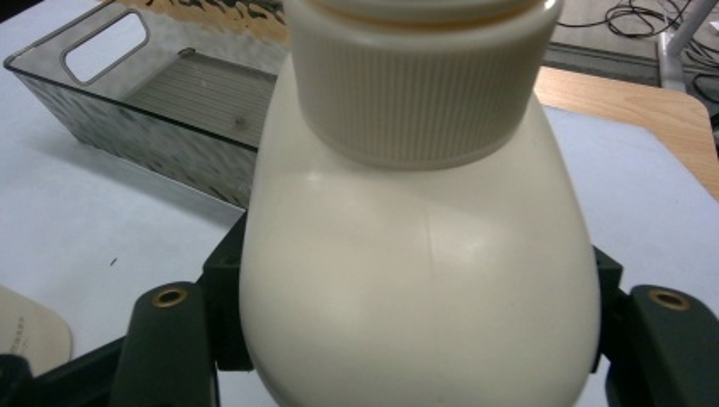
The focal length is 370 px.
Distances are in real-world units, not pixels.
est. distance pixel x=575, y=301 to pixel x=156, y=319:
7.4 centimetres.
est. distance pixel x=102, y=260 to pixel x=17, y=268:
5.7 centimetres.
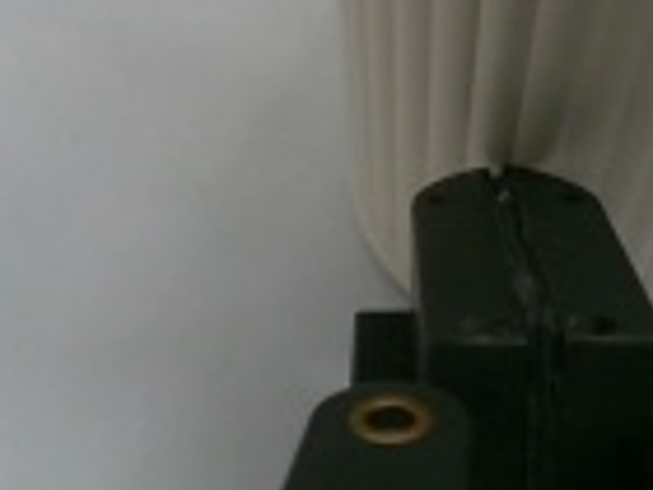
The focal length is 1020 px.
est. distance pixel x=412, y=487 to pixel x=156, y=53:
12.2 centimetres.
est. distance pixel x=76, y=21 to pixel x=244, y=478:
8.6 centimetres.
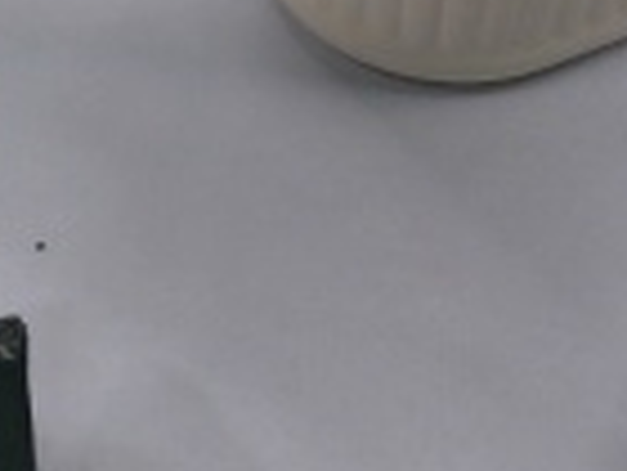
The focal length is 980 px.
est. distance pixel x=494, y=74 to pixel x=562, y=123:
1.1 centimetres.
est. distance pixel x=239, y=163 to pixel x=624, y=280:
4.9 centimetres.
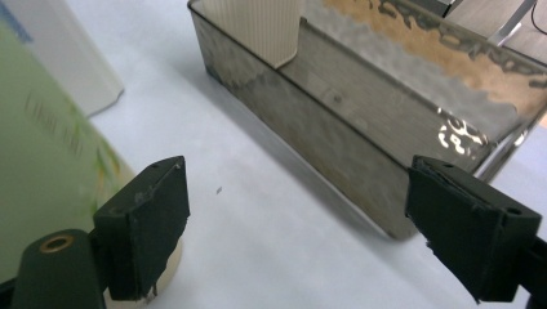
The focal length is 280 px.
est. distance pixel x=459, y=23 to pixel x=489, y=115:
151.6 centimetres.
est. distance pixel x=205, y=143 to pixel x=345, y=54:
19.0 centimetres.
